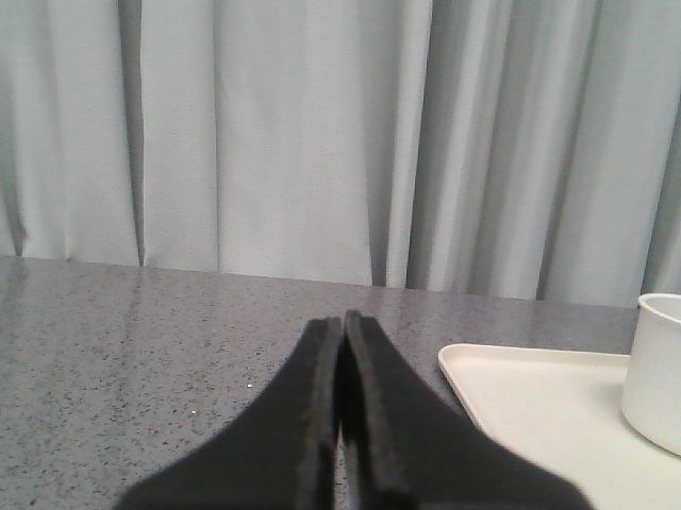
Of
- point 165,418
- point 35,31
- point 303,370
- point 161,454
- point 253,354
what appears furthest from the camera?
point 35,31

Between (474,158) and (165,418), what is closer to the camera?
(165,418)

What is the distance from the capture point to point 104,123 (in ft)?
1.897

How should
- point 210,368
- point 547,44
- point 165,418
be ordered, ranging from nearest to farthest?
point 165,418
point 210,368
point 547,44

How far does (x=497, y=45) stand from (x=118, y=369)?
533 mm

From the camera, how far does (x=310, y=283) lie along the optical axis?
627 mm

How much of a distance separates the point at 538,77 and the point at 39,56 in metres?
0.569

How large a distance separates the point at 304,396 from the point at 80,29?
595mm

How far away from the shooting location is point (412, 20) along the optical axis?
0.597 m

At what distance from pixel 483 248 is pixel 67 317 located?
1.605 ft

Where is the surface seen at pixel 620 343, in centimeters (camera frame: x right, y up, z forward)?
(28.5, -11.5, 53.7)

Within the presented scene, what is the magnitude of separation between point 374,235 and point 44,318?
369 mm

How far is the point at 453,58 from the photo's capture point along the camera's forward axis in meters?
0.635

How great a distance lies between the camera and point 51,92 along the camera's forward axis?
0.580m

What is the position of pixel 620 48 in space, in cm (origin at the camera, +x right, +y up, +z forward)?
(34.1, 22.4, 64.3)

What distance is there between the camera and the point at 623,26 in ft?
2.102

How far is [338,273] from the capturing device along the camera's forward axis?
64.6cm

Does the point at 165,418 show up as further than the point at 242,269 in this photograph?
No

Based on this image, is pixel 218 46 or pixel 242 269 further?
pixel 242 269

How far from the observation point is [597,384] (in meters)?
0.426

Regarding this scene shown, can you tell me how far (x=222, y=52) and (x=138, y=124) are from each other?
0.126 metres

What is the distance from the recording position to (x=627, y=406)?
361 millimetres

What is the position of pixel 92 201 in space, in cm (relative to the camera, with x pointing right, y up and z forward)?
(-28.3, 3.4, 59.7)
